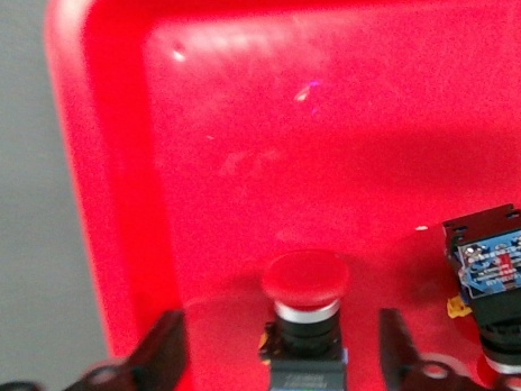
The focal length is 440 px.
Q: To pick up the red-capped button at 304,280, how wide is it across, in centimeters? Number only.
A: 3.8
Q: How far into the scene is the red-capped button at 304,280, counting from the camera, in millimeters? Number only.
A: 191
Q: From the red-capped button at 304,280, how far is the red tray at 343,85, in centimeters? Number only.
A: 8.5
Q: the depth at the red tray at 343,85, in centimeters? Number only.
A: 17.9
